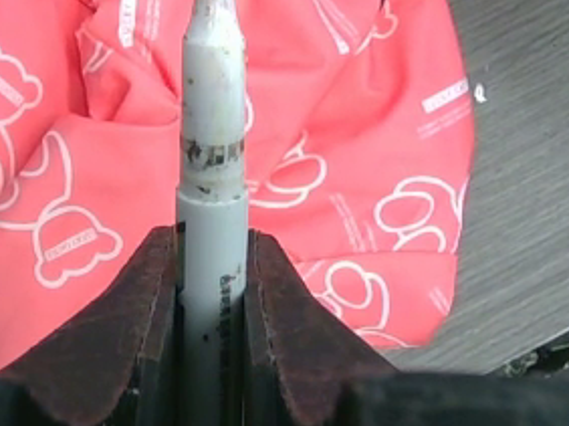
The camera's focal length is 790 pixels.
The vector from pixel (352,180) to the black-tipped white pen near (212,101) has a length of 9.2 in.
The black-tipped white pen near (212,101) sits 3.8 in from the camera.
The camera sees pixel (1,126) at a depth of 11.2 in.
Of pixel (525,134) and pixel (281,338), the more distant from the viewpoint is pixel (525,134).
Measured from the camera, pixel (352,180) is 12.9 in away.
The range from the camera to pixel (19,237) is 10.4 in.
Measured from the camera, pixel (243,370) is 4.5 in away.
Measured from the camera, pixel (477,47) is 14.9 in away.
